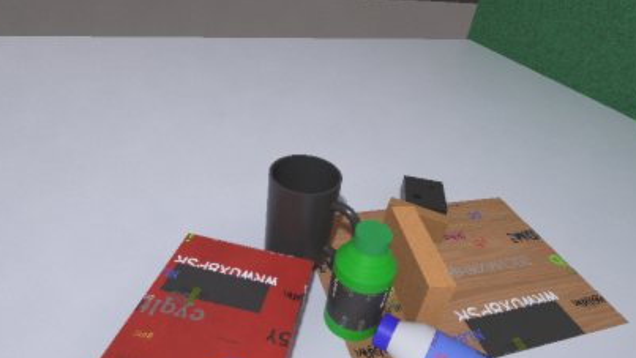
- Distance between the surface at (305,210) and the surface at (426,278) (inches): 4.8
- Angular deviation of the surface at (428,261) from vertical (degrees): 89
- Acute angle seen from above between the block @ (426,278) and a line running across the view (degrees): 81
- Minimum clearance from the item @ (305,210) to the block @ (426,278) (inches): 1.6
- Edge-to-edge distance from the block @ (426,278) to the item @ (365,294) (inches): 1.0
